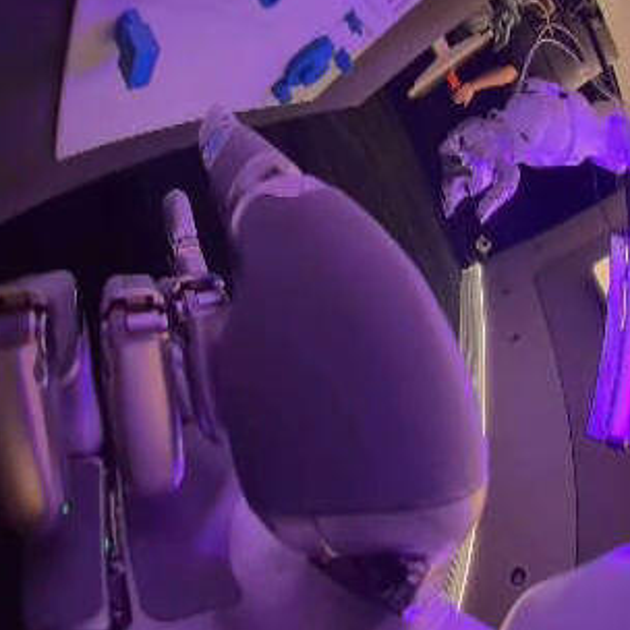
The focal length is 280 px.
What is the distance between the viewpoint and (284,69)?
23.8 centimetres

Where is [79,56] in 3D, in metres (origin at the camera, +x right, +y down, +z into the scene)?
(-0.108, -0.094, 0.074)

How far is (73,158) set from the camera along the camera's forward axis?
0.447ft

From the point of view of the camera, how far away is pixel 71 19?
5.7cm

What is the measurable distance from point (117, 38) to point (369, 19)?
0.29 meters

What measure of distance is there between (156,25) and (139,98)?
5.4cm

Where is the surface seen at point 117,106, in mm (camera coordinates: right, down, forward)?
(-123, -103, 124)

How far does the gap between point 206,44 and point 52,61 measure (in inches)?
3.85

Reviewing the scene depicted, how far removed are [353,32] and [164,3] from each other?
0.698 ft

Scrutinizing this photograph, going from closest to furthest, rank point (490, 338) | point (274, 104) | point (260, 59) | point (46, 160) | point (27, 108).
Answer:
1. point (27, 108)
2. point (46, 160)
3. point (260, 59)
4. point (274, 104)
5. point (490, 338)

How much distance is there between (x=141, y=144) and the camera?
0.632ft

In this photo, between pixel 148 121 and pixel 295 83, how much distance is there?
0.17m

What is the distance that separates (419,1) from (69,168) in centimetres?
42.9

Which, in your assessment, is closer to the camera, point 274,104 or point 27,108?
point 27,108

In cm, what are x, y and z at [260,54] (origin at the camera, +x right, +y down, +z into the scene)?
(-4.0, -17.3, 18.6)

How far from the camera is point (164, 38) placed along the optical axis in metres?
0.10

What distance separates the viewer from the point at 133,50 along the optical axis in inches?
2.96

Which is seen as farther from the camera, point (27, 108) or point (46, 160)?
point (46, 160)

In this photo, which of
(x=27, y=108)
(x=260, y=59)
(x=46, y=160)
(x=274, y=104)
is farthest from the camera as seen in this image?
(x=274, y=104)

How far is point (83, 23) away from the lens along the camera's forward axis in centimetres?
6.1

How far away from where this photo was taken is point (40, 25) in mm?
48

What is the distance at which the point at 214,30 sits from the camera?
4.95 inches

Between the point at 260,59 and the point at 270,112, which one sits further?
the point at 270,112
